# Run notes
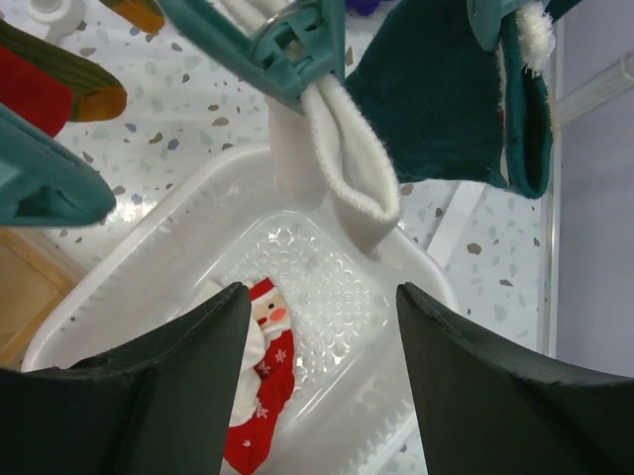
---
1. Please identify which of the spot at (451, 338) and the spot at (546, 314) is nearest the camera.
The spot at (451, 338).
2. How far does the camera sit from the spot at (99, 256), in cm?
47.6 cm.
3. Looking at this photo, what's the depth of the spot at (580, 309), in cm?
48.6 cm.
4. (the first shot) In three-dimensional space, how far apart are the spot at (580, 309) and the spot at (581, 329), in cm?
2.4 cm.
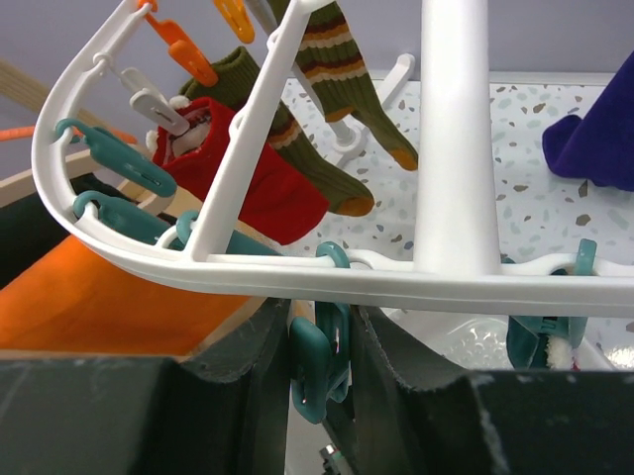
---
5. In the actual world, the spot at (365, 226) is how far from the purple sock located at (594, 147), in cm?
33.3 cm.
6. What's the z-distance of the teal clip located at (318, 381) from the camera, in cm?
11.8 cm.
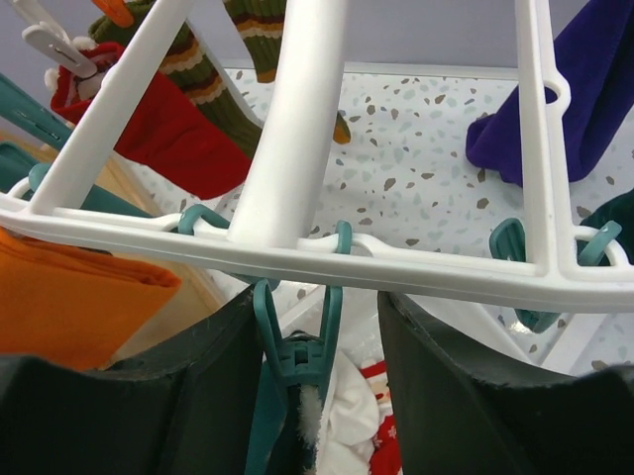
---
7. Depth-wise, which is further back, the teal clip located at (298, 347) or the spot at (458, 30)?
The spot at (458, 30).
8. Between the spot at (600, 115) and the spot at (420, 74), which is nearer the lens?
The spot at (600, 115).
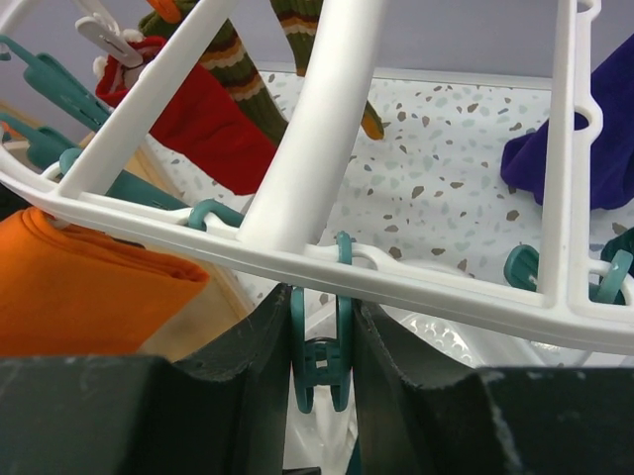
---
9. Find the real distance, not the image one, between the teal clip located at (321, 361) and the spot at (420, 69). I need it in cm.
67.7 cm.
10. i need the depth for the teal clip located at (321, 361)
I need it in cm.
12.2 cm.
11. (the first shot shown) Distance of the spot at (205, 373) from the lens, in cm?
9.9 cm.
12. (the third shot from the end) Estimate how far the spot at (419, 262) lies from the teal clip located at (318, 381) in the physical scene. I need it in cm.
4.7 cm.
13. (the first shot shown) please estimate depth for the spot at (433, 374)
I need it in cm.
10.3 cm.
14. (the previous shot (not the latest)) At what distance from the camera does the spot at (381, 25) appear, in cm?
62.1 cm.
